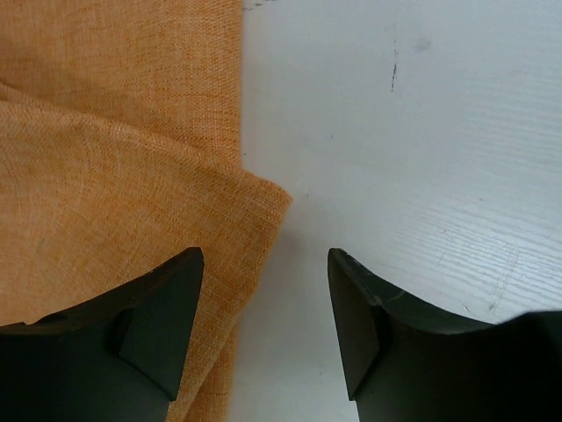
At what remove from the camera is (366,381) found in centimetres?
8.6

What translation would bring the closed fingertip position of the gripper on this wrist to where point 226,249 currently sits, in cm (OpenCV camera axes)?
(-2.4, 0.1, 3.0)

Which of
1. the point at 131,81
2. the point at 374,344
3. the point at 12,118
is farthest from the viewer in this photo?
the point at 131,81

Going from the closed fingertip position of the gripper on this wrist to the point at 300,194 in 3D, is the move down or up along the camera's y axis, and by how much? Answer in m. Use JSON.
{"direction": "up", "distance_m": 0.029}

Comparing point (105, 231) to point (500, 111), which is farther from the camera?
point (105, 231)

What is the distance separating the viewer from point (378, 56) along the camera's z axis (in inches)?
7.80

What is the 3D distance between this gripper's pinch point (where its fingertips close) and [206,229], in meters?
0.049

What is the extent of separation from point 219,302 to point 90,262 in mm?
82

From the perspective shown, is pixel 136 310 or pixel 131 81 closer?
pixel 136 310

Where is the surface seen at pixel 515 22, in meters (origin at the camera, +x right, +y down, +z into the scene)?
(0.123, -0.102, 0.180)

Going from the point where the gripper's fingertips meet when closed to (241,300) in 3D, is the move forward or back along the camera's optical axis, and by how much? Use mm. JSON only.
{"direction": "forward", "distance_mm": 29}

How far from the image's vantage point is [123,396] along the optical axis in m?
0.075

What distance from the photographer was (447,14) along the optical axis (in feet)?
0.623

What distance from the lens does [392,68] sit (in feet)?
0.641

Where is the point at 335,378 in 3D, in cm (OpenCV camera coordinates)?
(2.9, 9.0, 19.0)

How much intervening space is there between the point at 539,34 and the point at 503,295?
136 mm

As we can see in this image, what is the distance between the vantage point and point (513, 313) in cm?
16.9

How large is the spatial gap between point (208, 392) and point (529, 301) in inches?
6.82

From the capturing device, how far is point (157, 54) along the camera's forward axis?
20.1 centimetres

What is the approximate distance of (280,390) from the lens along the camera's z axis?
0.197 m

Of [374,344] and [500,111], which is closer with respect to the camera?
[374,344]

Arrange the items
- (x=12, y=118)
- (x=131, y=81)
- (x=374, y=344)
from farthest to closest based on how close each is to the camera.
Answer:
1. (x=131, y=81)
2. (x=12, y=118)
3. (x=374, y=344)

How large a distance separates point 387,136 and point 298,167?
54mm

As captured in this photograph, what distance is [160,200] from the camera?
0.628 feet

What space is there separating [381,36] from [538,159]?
108mm

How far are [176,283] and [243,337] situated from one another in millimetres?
110

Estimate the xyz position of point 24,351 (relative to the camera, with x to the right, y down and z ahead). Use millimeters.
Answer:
(-36, 19, 47)
